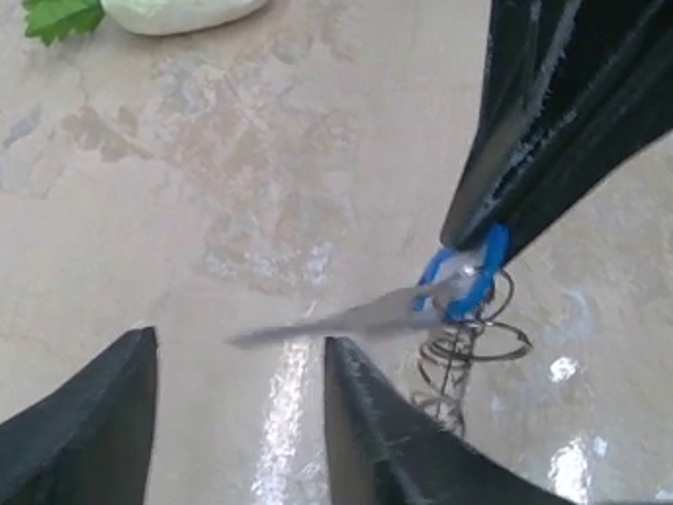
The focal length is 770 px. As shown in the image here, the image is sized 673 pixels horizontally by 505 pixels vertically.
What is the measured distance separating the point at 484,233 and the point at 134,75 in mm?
423

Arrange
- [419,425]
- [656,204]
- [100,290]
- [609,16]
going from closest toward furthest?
1. [419,425]
2. [609,16]
3. [100,290]
4. [656,204]

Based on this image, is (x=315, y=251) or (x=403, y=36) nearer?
(x=315, y=251)

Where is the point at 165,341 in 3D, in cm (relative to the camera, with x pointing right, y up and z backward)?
(-9.7, -5.0, -42.6)

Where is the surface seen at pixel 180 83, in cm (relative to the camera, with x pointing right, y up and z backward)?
(-10.9, 11.9, -52.5)

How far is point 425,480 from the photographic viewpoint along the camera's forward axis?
0.082m

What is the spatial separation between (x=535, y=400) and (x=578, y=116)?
28.9cm

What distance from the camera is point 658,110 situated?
0.141 m

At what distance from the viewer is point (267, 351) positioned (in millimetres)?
423

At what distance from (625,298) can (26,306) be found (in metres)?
0.344

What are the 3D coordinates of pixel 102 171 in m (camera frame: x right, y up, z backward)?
(-0.153, 0.053, -0.487)

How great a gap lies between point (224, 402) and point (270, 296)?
67mm

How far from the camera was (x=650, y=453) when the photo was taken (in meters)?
0.395

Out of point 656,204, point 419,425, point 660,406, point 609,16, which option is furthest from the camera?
point 656,204

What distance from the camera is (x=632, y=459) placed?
0.394 meters

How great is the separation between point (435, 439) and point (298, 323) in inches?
13.32

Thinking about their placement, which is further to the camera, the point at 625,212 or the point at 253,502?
the point at 625,212

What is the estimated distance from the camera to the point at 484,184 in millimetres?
161

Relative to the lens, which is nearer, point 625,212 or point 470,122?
point 625,212

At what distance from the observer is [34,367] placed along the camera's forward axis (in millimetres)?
419

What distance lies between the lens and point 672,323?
1.415 feet

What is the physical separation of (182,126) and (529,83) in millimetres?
383

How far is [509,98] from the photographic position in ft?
0.551
